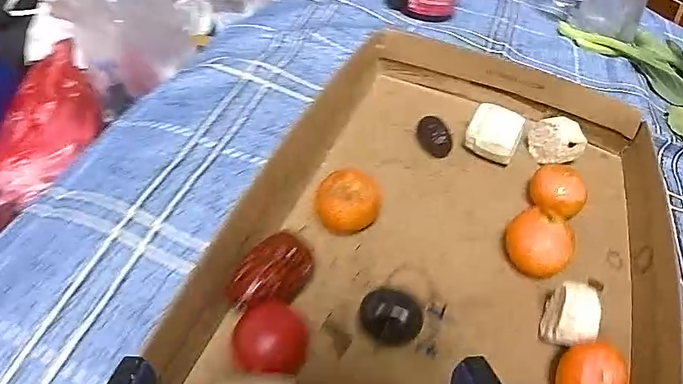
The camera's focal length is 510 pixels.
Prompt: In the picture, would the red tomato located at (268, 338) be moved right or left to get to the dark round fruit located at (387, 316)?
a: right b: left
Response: a

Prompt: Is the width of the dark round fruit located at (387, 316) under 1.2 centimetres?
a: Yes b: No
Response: b

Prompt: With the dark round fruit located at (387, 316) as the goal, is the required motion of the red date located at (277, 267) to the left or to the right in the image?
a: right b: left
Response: a

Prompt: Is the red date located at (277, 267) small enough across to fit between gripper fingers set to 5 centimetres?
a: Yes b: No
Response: a

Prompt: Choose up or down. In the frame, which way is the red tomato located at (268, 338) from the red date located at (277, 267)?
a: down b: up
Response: a

